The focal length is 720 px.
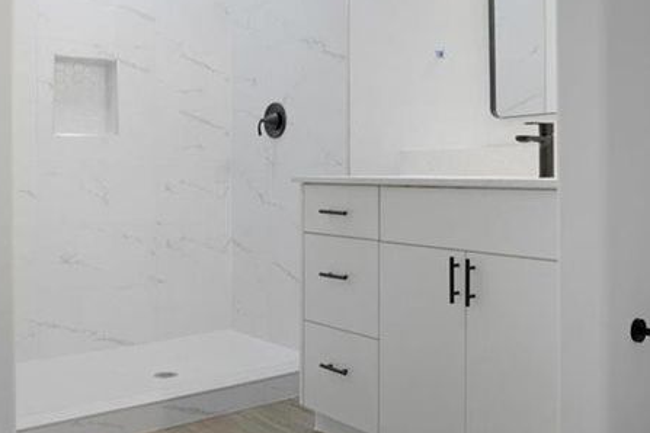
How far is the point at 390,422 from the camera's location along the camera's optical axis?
2.19 meters

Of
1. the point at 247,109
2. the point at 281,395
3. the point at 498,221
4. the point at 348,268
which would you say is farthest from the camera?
the point at 247,109

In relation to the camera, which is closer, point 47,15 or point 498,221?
point 498,221

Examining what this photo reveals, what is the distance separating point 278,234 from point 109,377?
1.02 m

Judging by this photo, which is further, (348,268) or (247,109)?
(247,109)

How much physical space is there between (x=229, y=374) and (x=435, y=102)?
1.40 metres

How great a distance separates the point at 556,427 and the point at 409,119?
4.61 feet

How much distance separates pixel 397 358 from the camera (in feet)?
7.09

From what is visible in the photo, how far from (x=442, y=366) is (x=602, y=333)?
0.60 m

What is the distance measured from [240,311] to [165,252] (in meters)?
0.52

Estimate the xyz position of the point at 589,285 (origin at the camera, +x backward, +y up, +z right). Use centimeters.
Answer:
(-151, -14, 53)

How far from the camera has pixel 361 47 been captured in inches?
120

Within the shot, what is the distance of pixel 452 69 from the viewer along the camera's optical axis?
105 inches

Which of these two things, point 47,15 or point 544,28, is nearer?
point 544,28

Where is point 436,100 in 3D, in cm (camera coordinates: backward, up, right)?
(-273, 44, 42)

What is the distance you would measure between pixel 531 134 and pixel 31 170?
2150 mm

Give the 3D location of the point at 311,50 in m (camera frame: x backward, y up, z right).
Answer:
(-3.27, 0.76, -0.06)

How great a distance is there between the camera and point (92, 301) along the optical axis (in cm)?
339

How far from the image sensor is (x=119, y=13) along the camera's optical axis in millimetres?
3413

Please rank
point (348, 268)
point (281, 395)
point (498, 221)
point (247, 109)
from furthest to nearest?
point (247, 109), point (281, 395), point (348, 268), point (498, 221)

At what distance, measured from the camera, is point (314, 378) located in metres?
2.47

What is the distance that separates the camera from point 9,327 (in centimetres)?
189

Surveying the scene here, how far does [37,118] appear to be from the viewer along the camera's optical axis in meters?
3.17
